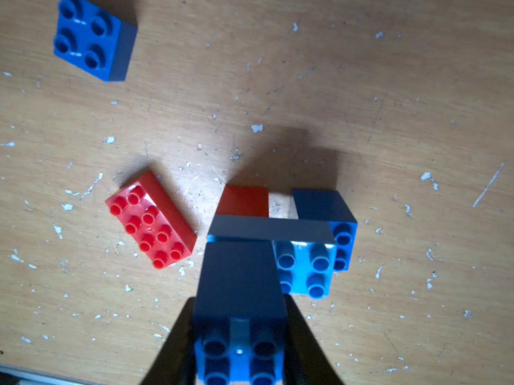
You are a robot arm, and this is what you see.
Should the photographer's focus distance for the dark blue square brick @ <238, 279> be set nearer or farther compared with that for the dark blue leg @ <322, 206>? nearer
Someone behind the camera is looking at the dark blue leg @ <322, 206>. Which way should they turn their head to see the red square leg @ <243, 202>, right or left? left
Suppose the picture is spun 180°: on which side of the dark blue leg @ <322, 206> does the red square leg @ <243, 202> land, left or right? right
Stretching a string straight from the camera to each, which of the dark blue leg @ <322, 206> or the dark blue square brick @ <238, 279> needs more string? the dark blue leg
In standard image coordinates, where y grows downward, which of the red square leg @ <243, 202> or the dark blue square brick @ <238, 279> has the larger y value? the dark blue square brick
